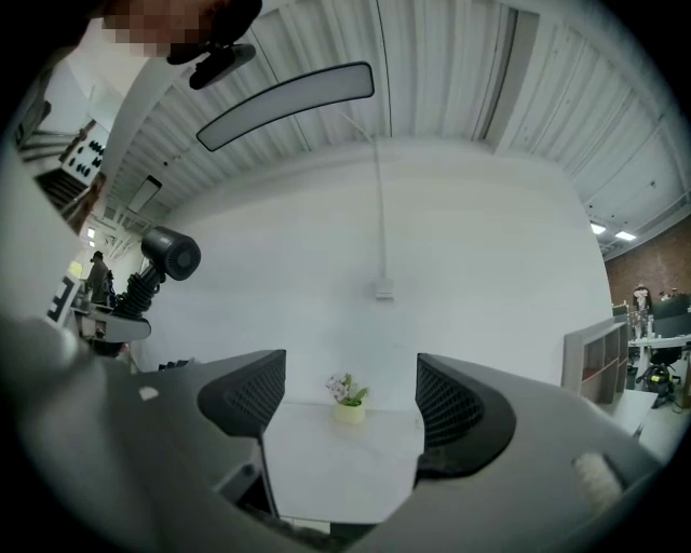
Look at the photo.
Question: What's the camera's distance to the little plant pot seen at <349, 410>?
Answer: 53.4 cm.

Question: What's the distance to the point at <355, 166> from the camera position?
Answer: 105.2 cm.

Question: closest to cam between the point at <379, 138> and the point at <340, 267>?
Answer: The point at <340, 267>.

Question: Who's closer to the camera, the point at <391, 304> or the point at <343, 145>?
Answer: The point at <391, 304>.

